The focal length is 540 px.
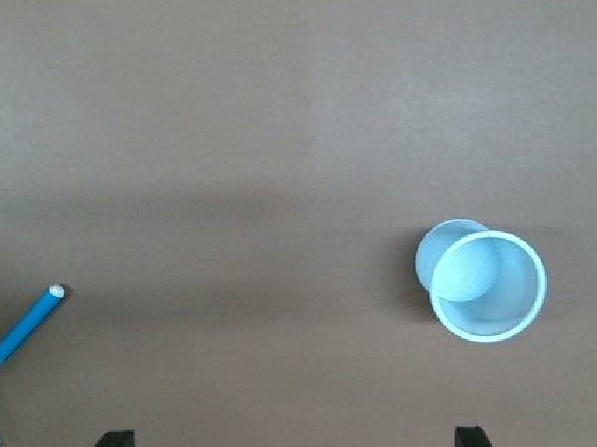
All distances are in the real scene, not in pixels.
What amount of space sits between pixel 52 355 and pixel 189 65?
1.046ft

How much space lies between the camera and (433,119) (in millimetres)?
493

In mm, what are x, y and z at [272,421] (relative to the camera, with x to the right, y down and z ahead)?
(-26, 201, 546)

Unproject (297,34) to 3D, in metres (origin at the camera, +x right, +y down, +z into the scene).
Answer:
(0.000, -0.170, 0.493)

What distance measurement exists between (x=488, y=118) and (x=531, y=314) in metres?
0.18

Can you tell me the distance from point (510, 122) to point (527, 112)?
17mm

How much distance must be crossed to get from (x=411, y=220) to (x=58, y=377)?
0.39 meters

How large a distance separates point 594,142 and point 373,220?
21.6 centimetres

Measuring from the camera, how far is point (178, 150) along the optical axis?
51.7cm

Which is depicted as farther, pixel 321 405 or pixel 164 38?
pixel 321 405

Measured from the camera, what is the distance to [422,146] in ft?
1.63

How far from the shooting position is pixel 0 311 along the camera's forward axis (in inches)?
21.81

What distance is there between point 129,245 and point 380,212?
243 mm

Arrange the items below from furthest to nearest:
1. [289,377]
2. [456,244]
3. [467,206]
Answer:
[289,377]
[467,206]
[456,244]

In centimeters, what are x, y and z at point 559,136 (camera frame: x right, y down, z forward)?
(24.0, -8.0, 48.5)

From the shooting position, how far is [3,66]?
1.709 ft

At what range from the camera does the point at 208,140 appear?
1.685 ft

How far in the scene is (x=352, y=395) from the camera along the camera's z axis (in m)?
0.54

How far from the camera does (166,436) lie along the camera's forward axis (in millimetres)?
558

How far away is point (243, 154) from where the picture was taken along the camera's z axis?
0.51m

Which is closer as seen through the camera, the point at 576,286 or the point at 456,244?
the point at 456,244

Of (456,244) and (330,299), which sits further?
(330,299)

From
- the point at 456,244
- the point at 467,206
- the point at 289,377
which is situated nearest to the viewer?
the point at 456,244
